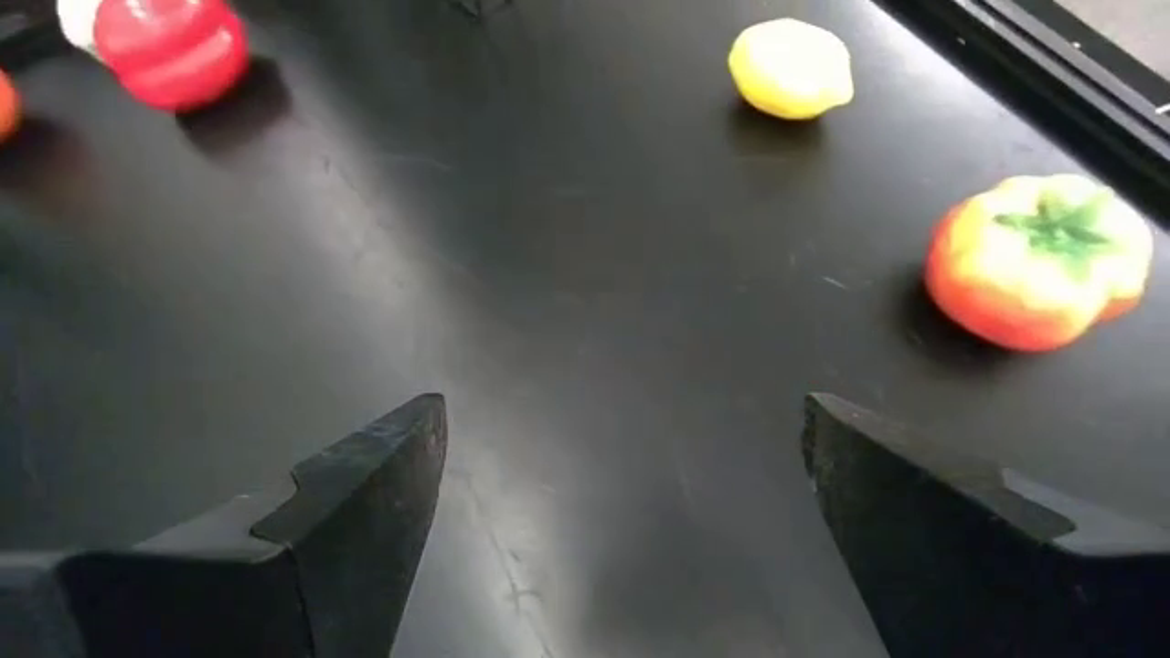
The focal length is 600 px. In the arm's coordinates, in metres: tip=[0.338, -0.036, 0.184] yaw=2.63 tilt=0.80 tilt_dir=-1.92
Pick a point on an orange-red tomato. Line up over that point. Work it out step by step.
Orange-red tomato: pixel (1042, 245)
Where the gripper would land: (672, 532)
Offset right in the image ~ 0.162 m
Offset up in the image ~ 0.105 m
Image right, in the arm's axes = (cos(yaw), sin(yaw)) = (cos(2.63), sin(2.63)) = (-0.872, 0.490)
Image up, in the arm's axes = (-sin(yaw), cos(yaw)) = (-0.490, -0.872)
Move = offset right * image right + offset up * image up = 0.162 * (-0.872, 0.490) + 0.105 * (-0.490, -0.872) = (-0.193, -0.012) m
Goal = tip + move = (0.338, -0.036) + (-0.193, -0.012) = (0.145, -0.048) m
Length of the move = sqrt((-0.193)**2 + (-0.012)**2) = 0.193 m
Lined up to begin with (within 0.02 m)? 0.193 >= 0.02, so no
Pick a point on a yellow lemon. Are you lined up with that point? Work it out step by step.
Yellow lemon: pixel (790, 55)
Where the gripper would land: (672, 532)
Offset right in the image ~ 0.080 m
Offset up in the image ~ 0.241 m
Image right, in the arm's axes = (cos(yaw), sin(yaw)) = (cos(2.63), sin(2.63)) = (-0.872, 0.490)
Image up, in the arm's axes = (-sin(yaw), cos(yaw)) = (-0.490, -0.872)
Move = offset right * image right + offset up * image up = 0.080 * (-0.872, 0.490) + 0.241 * (-0.490, -0.872) = (-0.188, -0.171) m
Goal = tip + move = (0.338, -0.036) + (-0.188, -0.171) = (0.150, -0.207) m
Length of the move = sqrt((-0.188)**2 + (-0.171)**2) = 0.254 m
Lined up (within 0.02 m)? 0.254 >= 0.02, so no
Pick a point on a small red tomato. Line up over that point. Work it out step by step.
Small red tomato: pixel (172, 42)
Where the gripper would land: (672, 532)
Offset right in the image ~ -0.288 m
Offset up in the image ~ 0.286 m
Image right, in the arm's axes = (cos(yaw), sin(yaw)) = (cos(2.63), sin(2.63)) = (-0.872, 0.490)
Image up, in the arm's axes = (-sin(yaw), cos(yaw)) = (-0.490, -0.872)
Move = offset right * image right + offset up * image up = -0.288 * (-0.872, 0.490) + 0.286 * (-0.490, -0.872) = (0.111, -0.391) m
Goal = tip + move = (0.338, -0.036) + (0.111, -0.391) = (0.449, -0.427) m
Length of the move = sqrt(0.111**2 + (-0.391)**2) = 0.406 m
Lined up to begin with (within 0.02 m)? 0.406 >= 0.02, so no
